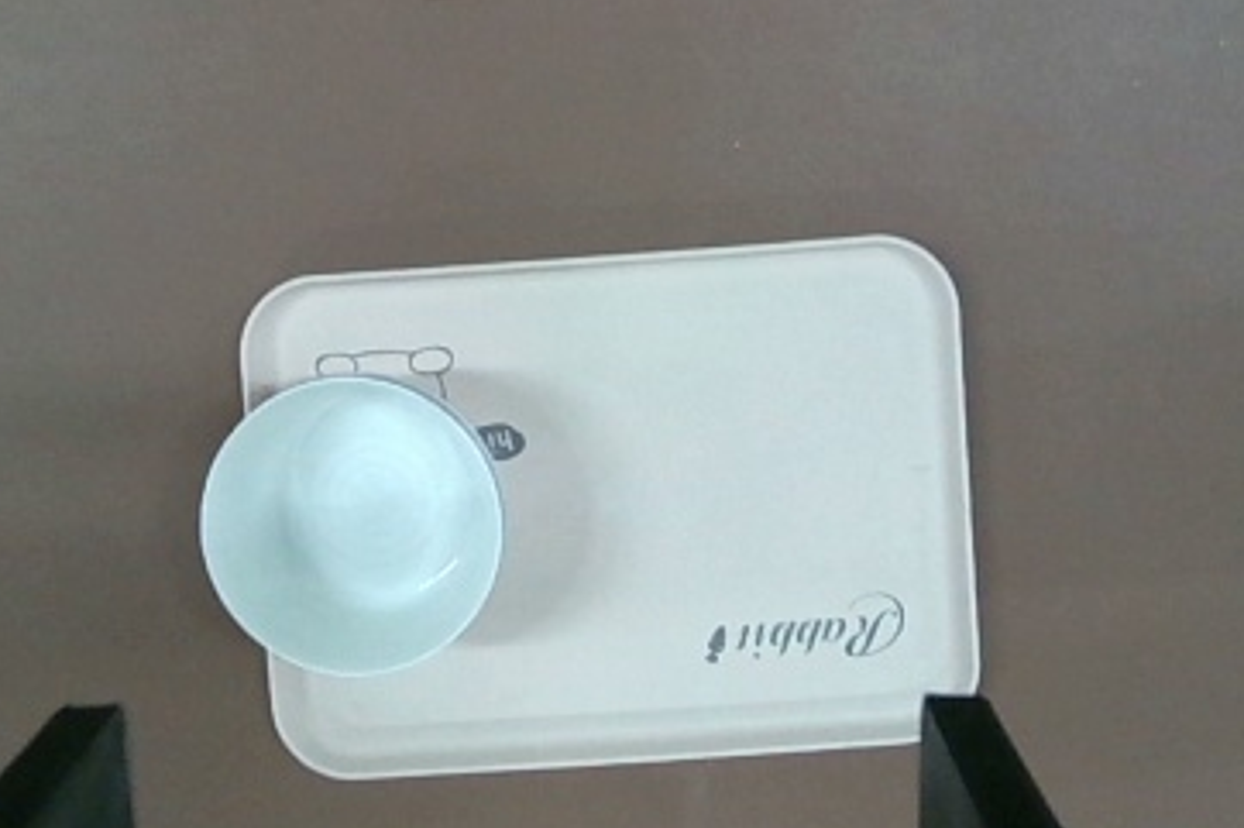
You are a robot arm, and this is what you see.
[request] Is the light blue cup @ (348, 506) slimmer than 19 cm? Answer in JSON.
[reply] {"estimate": true}
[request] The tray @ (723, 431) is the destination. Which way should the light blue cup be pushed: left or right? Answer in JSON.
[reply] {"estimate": "right"}
